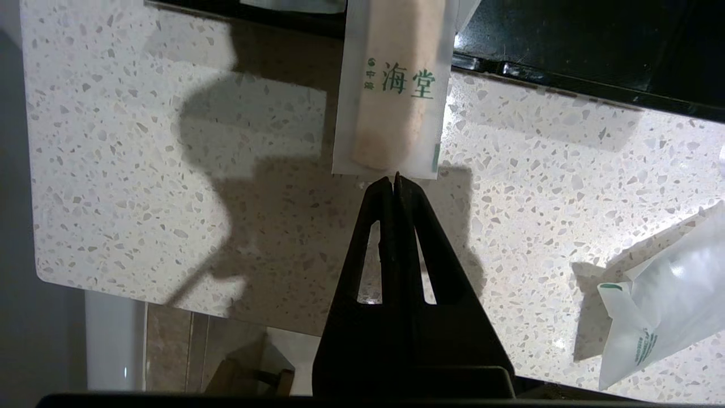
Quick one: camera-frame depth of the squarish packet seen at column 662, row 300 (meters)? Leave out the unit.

0.157

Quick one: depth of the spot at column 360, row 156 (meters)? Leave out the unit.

0.124

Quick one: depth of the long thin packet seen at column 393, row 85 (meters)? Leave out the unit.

0.116

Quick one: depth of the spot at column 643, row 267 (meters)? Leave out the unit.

0.171

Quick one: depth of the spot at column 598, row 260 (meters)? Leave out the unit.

0.185

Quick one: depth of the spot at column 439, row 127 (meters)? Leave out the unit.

0.124

